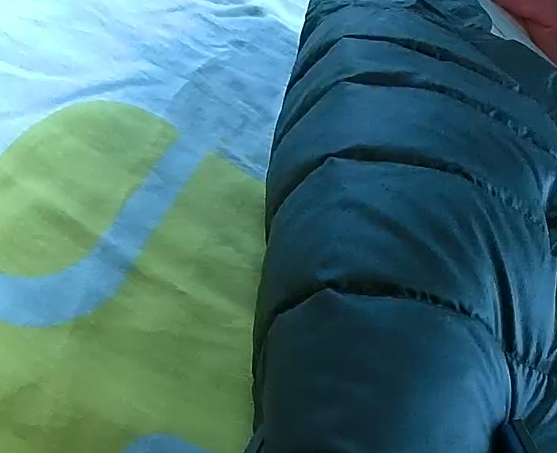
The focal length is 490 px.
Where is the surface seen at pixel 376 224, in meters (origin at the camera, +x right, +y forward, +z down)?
(0.021, 0.106, -0.001)

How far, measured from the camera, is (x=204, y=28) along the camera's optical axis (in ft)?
0.851

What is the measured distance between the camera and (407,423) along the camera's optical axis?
8.2 centimetres

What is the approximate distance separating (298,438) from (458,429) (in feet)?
0.103

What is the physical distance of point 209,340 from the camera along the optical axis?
5.91 inches

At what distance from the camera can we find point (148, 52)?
0.727ft

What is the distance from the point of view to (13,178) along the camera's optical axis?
0.484 ft

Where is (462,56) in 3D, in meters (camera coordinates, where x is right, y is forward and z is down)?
(0.063, 0.164, -0.065)

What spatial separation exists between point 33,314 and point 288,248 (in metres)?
0.076

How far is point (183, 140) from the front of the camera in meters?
0.199

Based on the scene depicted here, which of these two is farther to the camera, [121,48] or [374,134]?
[121,48]

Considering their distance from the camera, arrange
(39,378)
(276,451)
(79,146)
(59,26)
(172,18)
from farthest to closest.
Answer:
(172,18) → (59,26) → (79,146) → (39,378) → (276,451)

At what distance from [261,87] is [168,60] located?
0.052 meters

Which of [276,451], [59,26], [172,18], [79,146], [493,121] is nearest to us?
[276,451]

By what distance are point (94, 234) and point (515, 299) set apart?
0.413 ft

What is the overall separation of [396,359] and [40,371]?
94 millimetres

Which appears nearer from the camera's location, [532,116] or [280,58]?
[532,116]

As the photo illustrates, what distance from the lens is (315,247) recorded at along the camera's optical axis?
0.349 feet

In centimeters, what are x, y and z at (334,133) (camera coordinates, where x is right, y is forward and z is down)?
(1.5, 13.1, -2.5)

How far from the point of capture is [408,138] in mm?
126

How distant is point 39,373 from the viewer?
0.117 metres

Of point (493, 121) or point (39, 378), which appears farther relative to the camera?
point (493, 121)

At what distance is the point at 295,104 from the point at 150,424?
4.33 inches
